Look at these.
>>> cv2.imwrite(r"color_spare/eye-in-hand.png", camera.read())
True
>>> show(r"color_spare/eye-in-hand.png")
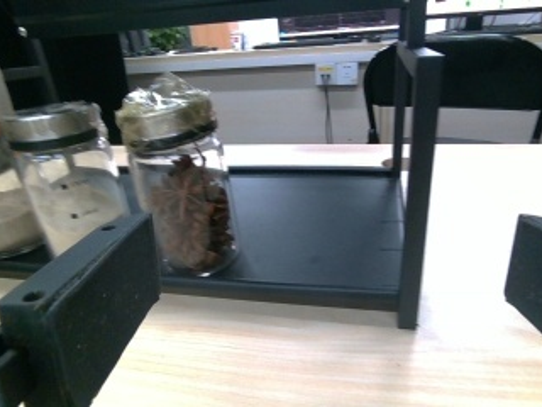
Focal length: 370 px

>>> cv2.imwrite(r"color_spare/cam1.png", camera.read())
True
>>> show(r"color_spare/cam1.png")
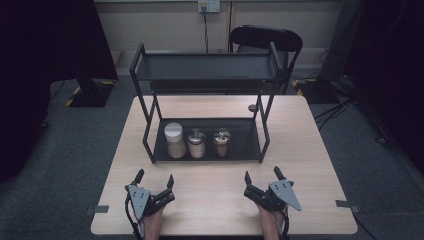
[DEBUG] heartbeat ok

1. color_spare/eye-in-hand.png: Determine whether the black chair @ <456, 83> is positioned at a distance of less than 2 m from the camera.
yep
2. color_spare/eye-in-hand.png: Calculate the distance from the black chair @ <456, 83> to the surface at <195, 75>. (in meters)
1.20
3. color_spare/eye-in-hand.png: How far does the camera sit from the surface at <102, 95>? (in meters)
1.50
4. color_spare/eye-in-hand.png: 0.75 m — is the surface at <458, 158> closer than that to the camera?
yep
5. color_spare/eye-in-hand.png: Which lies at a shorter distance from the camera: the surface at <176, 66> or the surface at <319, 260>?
surface at <319, 260>
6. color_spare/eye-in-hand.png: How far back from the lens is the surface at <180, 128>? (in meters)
0.25
